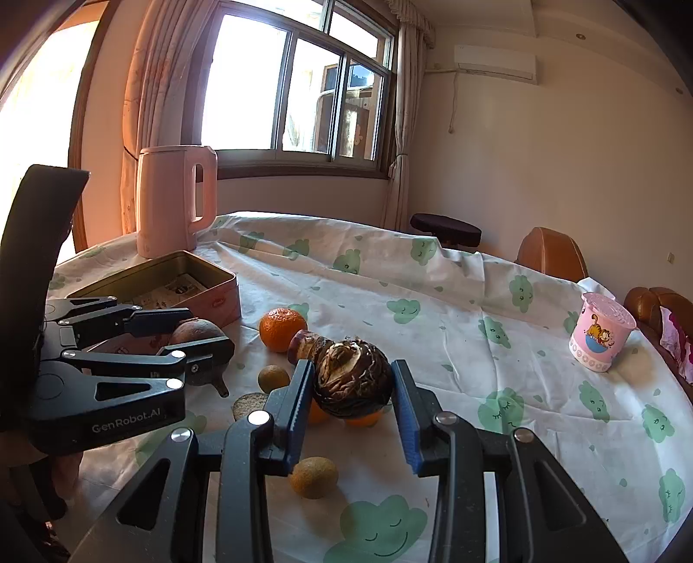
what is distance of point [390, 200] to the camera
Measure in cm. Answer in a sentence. I'd say 229.4 cm.
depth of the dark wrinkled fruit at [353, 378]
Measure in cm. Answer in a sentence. That's 10.1 cm.
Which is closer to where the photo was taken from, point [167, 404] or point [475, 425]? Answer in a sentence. Point [167, 404] sits closer.
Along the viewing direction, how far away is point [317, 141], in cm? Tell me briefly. Somewhere near 163.4 cm.
